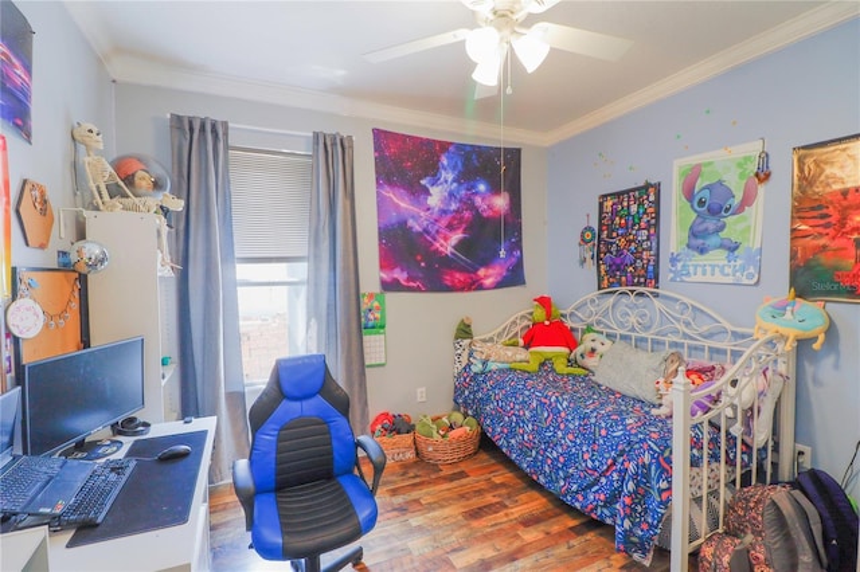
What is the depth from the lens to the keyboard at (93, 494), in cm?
113.8
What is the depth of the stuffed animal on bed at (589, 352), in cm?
290.8
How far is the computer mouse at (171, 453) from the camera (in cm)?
144.1
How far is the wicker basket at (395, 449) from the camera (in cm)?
283.8
